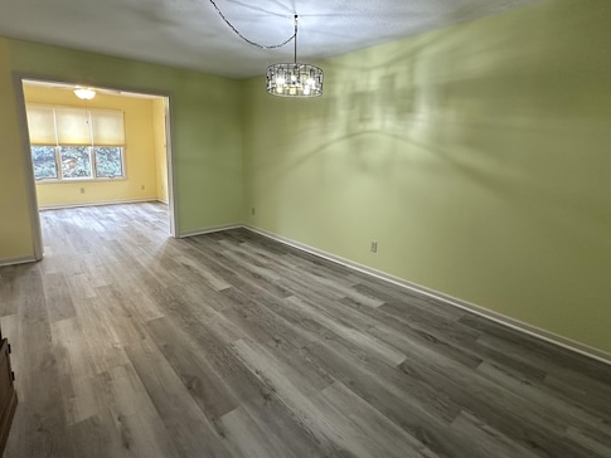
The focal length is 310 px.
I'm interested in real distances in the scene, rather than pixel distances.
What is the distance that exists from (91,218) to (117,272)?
10.8 feet

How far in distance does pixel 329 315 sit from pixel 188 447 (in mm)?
1459

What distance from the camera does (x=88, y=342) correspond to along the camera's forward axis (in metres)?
2.33

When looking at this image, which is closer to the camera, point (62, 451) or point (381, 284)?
point (62, 451)

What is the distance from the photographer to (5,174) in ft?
11.4

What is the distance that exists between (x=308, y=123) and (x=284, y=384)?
3146 millimetres

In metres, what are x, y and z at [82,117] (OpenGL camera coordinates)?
(-4.89, 2.48, -6.70)

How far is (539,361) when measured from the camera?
2.24m

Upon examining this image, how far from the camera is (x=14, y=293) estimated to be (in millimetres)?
2995

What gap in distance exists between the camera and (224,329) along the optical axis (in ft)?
8.34

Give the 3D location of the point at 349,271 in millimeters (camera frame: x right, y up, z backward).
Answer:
(527, -479, -3760)

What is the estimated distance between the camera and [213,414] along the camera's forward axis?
1762mm

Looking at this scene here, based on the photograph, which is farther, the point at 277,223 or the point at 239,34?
the point at 277,223

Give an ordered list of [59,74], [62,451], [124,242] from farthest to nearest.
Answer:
[124,242] > [59,74] > [62,451]

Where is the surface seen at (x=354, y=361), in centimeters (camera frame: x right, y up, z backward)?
(34, -89, -221)

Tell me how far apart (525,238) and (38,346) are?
3.67m

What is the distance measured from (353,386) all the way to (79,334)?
2.04 metres

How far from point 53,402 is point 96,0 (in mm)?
2732

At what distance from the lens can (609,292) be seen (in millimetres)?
2155

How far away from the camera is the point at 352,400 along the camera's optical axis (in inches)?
74.3

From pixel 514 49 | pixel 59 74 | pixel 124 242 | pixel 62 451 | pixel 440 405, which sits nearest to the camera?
pixel 62 451

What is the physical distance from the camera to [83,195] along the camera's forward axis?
7094mm

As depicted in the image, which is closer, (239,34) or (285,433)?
(285,433)
